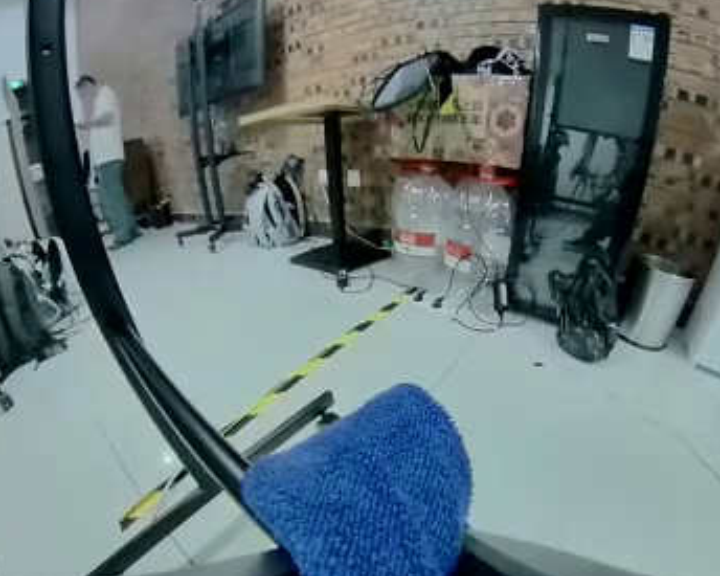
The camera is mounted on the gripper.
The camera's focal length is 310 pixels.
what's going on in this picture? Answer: a blue cloth is up close in front of a black metal frame, in a room with a pale tiled floor, a brick-patterned wall, bags, big bottles and a person standing in the back.
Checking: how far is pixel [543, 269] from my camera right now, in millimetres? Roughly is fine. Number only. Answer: 978
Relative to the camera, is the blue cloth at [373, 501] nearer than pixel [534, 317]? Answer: Yes
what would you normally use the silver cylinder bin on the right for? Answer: it's normally used for throwing away trash.
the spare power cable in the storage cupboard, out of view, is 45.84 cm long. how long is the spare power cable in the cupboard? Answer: the spare power cable is 45.84 cm long.
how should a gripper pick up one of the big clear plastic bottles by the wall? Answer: grip it gently but firmly and keep it upright, since the thin plastic can dent if squeezed hard.
